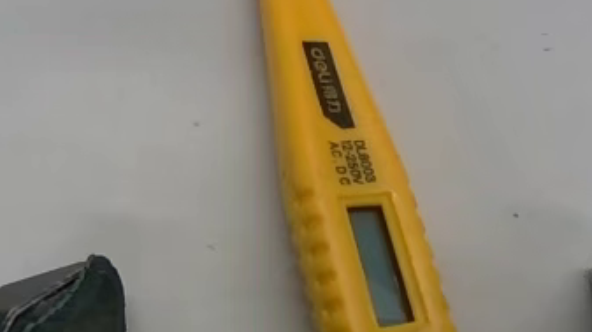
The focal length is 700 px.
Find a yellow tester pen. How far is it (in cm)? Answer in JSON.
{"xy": [364, 253], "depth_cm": 8.9}
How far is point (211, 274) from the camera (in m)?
0.097
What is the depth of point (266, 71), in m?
0.107
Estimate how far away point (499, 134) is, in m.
0.110
